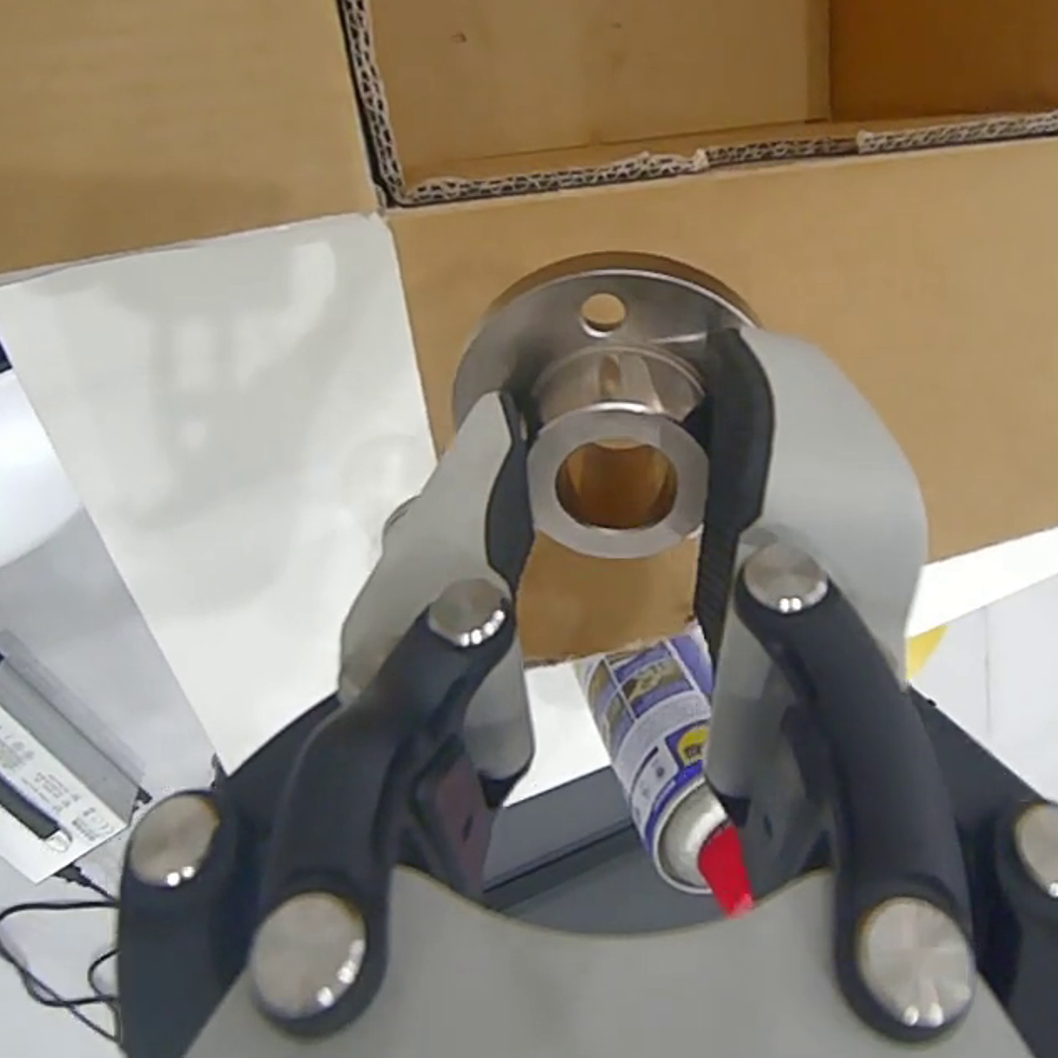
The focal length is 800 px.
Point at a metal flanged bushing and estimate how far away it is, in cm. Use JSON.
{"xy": [599, 347], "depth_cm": 12.6}
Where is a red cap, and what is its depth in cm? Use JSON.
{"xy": [718, 859], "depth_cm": 29.4}
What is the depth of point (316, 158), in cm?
19.3
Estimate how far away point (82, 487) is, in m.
0.349
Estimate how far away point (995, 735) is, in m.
1.502
